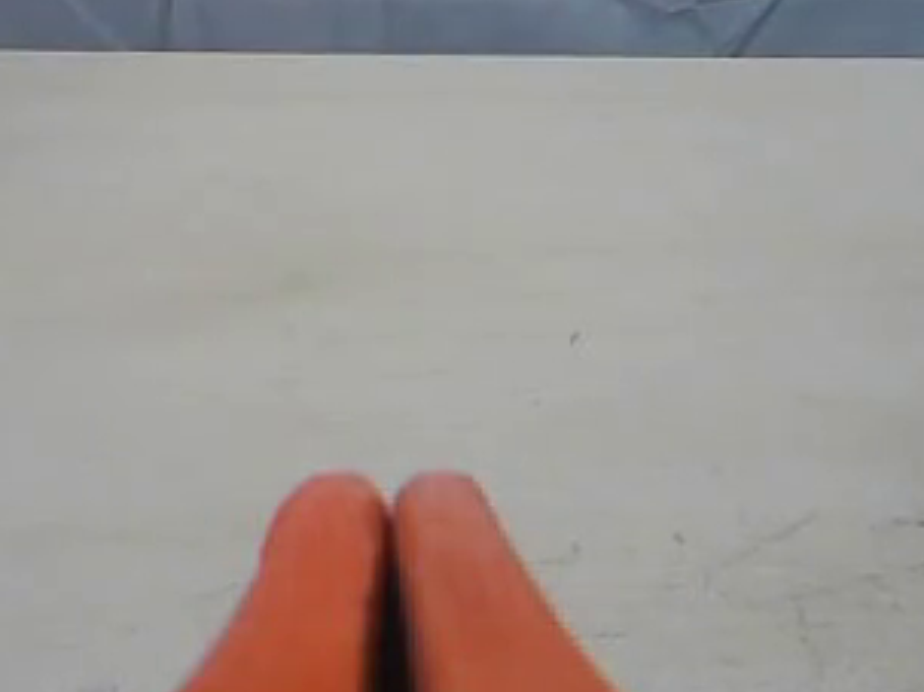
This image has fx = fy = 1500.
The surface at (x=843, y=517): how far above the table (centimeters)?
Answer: about 0.0 cm
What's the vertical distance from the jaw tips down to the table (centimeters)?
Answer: about 19.2 cm
